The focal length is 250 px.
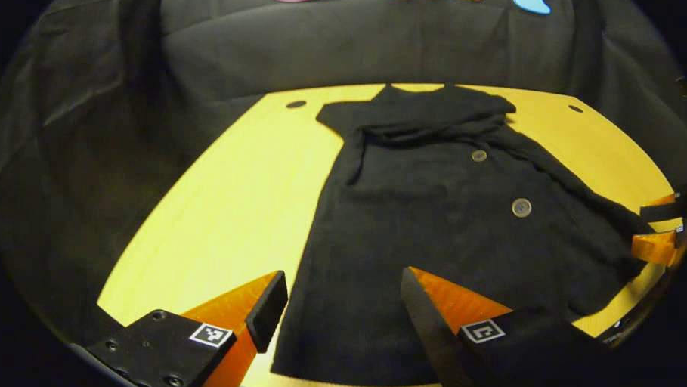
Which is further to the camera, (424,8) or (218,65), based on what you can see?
(218,65)

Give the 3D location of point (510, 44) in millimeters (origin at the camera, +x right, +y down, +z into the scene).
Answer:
(522, -494, 458)

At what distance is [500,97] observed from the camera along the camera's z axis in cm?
34.9

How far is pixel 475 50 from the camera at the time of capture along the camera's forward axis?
20.01 inches

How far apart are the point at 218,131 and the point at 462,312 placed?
0.916 m

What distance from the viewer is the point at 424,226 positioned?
205 mm

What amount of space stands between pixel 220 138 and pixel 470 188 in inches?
18.24

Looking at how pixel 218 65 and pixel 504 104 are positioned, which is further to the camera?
pixel 218 65

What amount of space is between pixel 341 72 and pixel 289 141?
1.304 feet

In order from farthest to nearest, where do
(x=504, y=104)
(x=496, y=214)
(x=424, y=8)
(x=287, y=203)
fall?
1. (x=424, y=8)
2. (x=504, y=104)
3. (x=287, y=203)
4. (x=496, y=214)

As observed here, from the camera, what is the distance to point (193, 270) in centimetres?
19.5

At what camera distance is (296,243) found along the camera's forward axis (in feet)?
0.732

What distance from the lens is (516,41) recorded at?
0.443 metres

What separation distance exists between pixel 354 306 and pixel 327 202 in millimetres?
125

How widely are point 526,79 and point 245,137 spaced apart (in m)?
0.840

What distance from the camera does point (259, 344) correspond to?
0.080 metres

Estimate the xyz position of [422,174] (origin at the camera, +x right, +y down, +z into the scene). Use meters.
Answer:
(0.091, -0.024, 0.263)

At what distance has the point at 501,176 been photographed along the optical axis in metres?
0.235

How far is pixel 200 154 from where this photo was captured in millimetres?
800

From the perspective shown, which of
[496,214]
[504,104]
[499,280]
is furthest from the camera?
[504,104]

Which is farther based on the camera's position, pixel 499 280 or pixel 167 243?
pixel 167 243

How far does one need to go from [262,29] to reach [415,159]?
0.652 meters

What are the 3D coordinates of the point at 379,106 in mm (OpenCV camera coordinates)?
(65, -173, 396)
